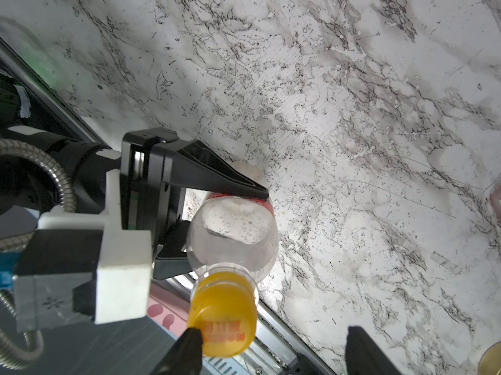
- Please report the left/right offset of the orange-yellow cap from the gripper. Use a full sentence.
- Relative to the jaws, the side-to-side position of the orange-yellow cap is 2.3 cm to the left.
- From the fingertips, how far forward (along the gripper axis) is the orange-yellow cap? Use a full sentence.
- Along the gripper's pointing direction, the orange-yellow cap lies ahead of the fingertips by 0.6 cm.
